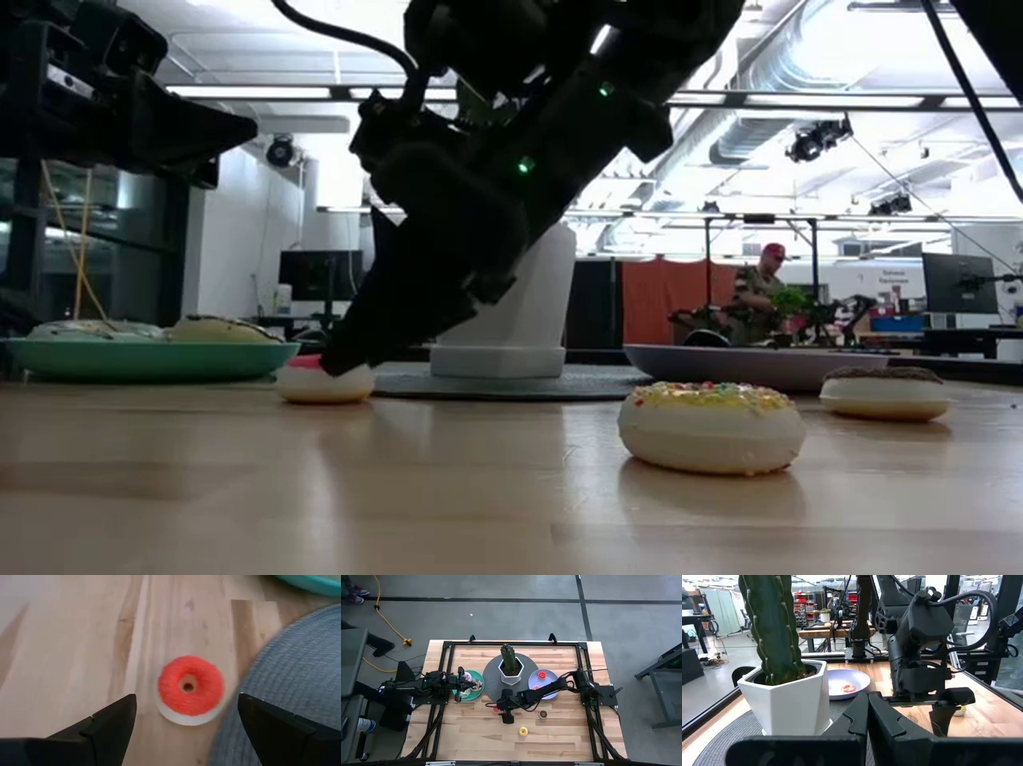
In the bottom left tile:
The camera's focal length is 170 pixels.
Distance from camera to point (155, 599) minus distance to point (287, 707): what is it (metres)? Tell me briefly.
Point (155, 599) is 0.045 metres farther back.
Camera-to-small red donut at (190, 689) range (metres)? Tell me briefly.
Somewhere near 0.117 metres.
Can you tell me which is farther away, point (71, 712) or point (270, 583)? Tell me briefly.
Point (270, 583), it's more distant.
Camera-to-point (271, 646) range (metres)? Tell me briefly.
Maybe 0.151 metres.
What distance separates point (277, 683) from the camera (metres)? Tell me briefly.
Maybe 0.137 metres.
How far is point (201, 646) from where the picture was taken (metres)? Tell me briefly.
Roughly 0.152 metres.
